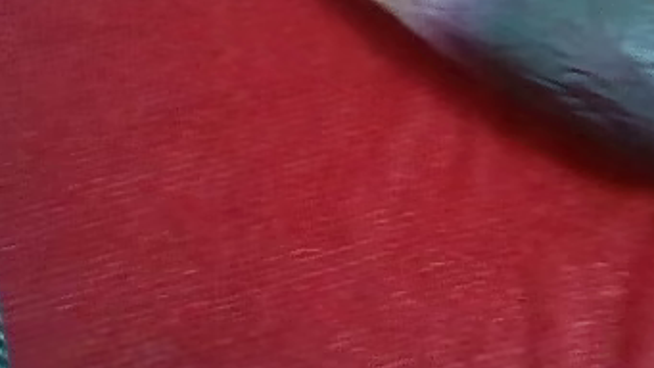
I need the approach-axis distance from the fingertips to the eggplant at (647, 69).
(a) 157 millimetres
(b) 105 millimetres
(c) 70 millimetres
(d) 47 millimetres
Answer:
(a) 157 millimetres
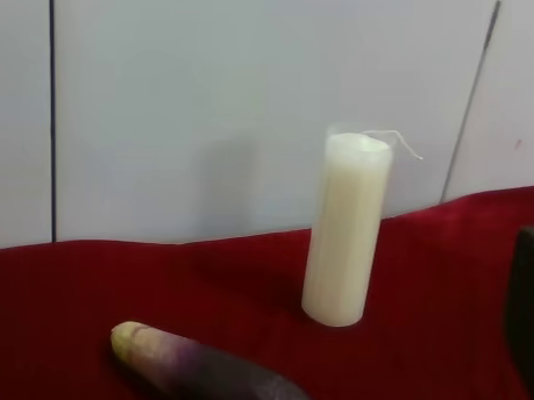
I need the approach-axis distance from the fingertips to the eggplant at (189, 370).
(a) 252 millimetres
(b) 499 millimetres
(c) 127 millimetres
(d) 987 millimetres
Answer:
(a) 252 millimetres
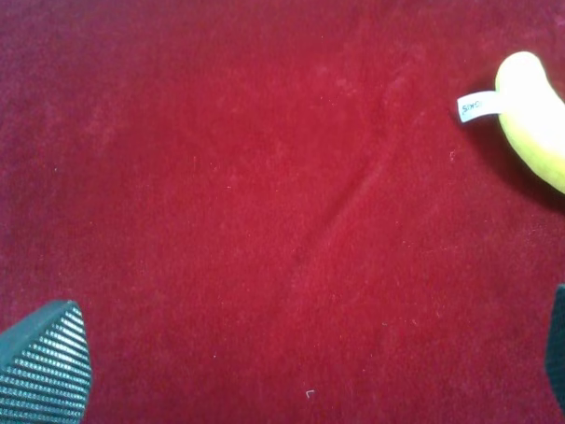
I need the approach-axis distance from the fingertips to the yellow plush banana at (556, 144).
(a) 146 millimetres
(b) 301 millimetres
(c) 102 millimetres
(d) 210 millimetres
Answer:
(b) 301 millimetres
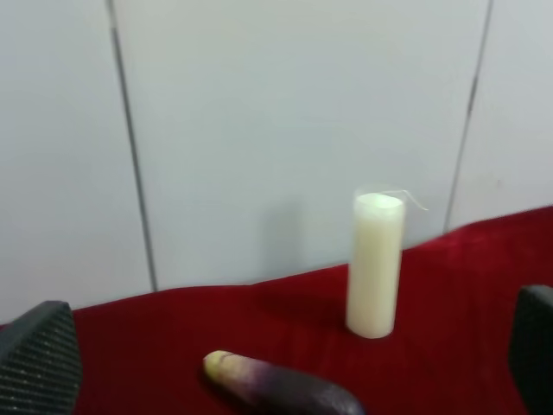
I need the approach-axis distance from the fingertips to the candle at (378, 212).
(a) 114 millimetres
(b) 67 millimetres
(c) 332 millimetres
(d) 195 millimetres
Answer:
(c) 332 millimetres
